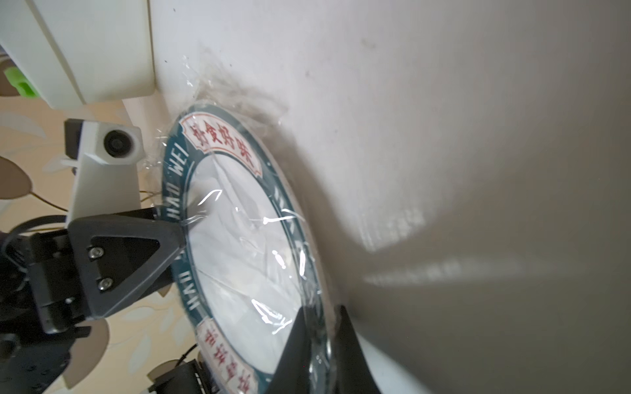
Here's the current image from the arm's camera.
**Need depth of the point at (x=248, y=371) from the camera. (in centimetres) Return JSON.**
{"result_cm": 16.2}

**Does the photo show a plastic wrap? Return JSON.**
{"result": true}

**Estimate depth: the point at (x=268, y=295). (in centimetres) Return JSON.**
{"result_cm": 12.4}

